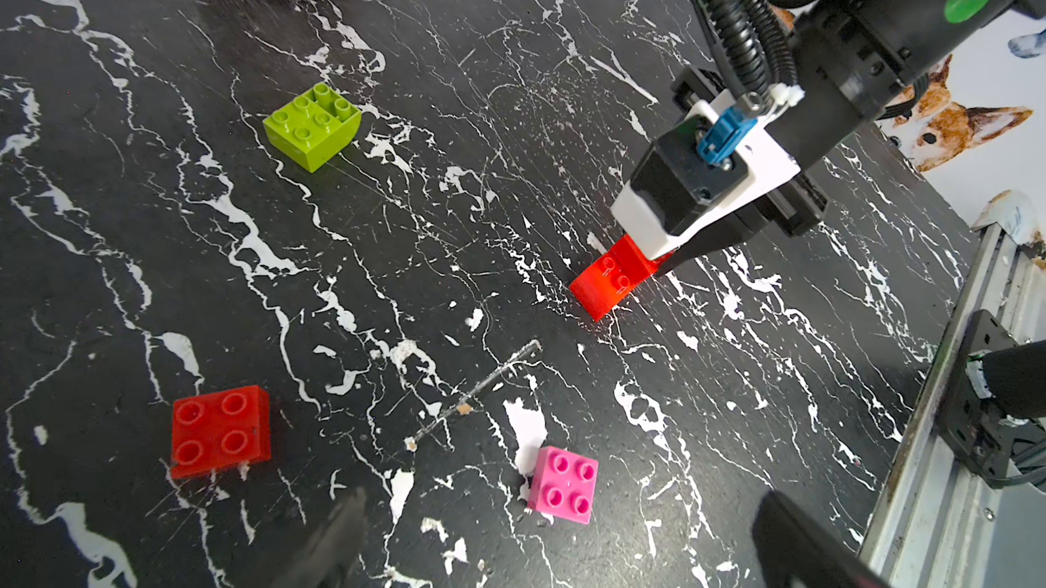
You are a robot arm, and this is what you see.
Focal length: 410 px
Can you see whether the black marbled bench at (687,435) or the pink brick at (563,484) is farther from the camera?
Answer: black marbled bench
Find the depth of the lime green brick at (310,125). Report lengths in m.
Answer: 0.254
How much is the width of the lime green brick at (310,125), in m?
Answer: 0.051
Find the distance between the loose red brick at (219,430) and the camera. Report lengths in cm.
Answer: 18.4
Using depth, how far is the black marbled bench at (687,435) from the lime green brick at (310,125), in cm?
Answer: 31.4
